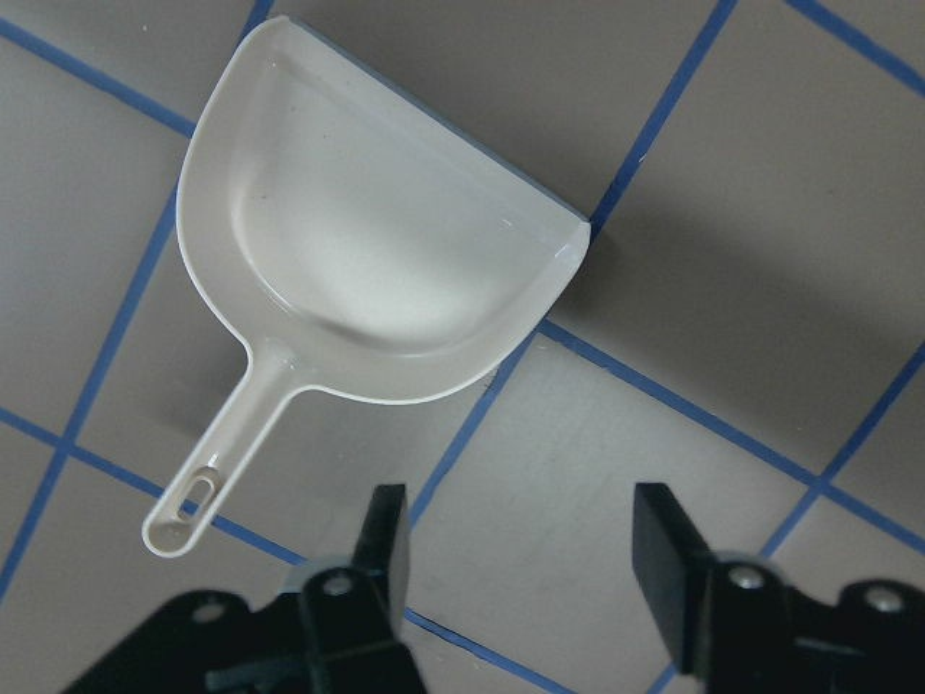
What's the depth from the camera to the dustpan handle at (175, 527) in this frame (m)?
~0.385 metres

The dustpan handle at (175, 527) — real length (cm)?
~12.9 centimetres

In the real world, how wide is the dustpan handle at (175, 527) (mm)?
~30 millimetres

